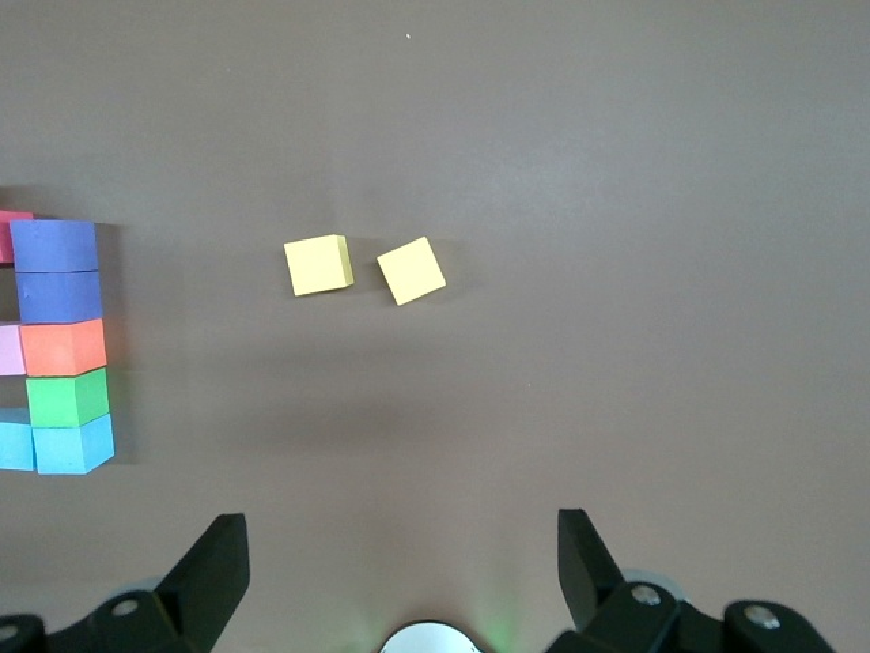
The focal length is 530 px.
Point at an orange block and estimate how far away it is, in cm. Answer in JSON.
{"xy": [59, 350], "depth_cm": 62.6}
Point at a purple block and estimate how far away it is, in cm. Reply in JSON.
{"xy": [46, 245], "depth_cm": 60.7}
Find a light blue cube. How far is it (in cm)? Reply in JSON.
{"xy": [76, 449], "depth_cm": 64.2}
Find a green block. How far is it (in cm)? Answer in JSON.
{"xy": [68, 402], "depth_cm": 63.4}
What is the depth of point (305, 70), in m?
0.63
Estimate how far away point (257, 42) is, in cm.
62.5
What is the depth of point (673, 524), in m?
0.71
